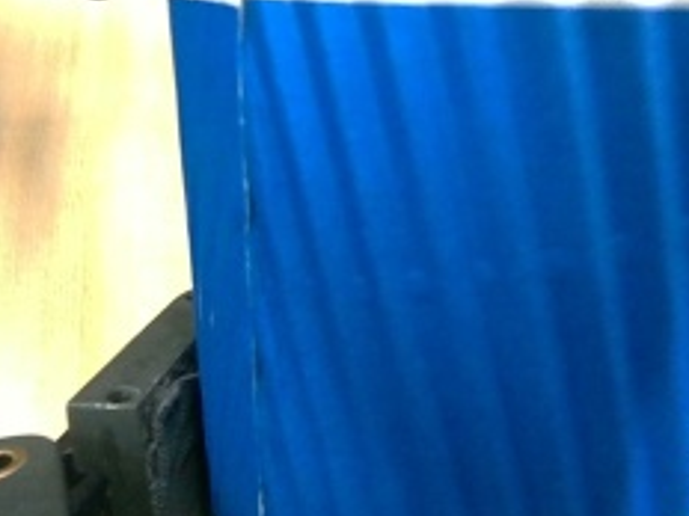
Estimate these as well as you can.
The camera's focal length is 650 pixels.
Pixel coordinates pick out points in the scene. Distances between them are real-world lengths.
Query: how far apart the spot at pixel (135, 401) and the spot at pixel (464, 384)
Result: 1.4 inches
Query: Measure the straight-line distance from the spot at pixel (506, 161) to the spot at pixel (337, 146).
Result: 0.5 inches
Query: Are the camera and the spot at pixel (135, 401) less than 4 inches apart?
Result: yep
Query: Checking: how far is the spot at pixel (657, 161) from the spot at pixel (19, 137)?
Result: 11.5 inches
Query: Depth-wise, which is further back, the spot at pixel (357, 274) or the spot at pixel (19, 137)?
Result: the spot at pixel (19, 137)
